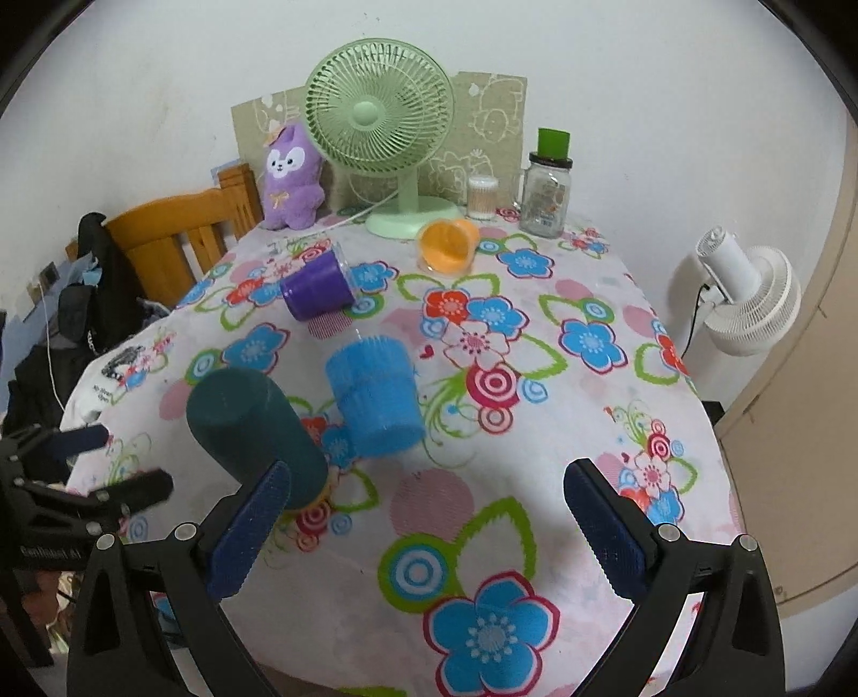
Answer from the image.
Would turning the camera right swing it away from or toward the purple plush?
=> away from
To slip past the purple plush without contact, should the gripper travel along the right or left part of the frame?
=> right
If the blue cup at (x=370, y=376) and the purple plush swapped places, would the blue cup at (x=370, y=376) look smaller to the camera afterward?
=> yes
